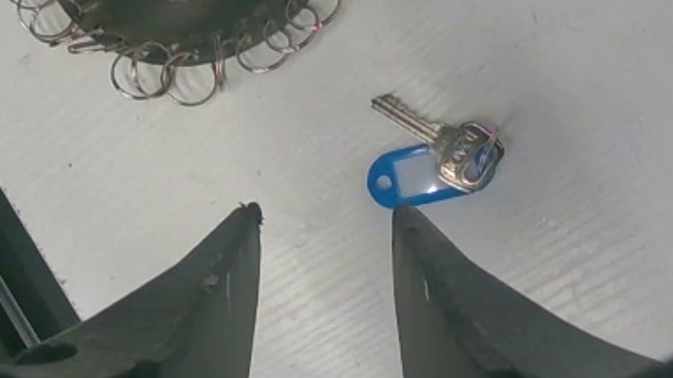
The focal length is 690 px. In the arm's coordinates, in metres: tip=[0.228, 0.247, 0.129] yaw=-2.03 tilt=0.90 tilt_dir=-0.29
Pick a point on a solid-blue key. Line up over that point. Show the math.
Solid-blue key: at (434, 160)
Where the gripper would land: (391, 187)
Error right in the image ≈ 0.017 m
Error up in the image ≈ 0.009 m
Image right, in the arm's axes = (cos(yaw), sin(yaw)) = (cos(-2.03), sin(-2.03)) = (-0.443, -0.896)
Image up, in the arm's axes = (-sin(yaw), cos(yaw)) = (0.896, -0.443)
Move = error right * image right + error up * image up = 0.017 * (-0.443, -0.896) + 0.009 * (0.896, -0.443) = (0.001, -0.019) m
Target = tip + move = (0.228, 0.247) + (0.001, -0.019) = (0.229, 0.228) m
Length of the move = sqrt(0.001^2 + (-0.019)^2) = 0.019 m
Lined up before moving (within 0.02 m)? 0.019 < 0.02, so yes
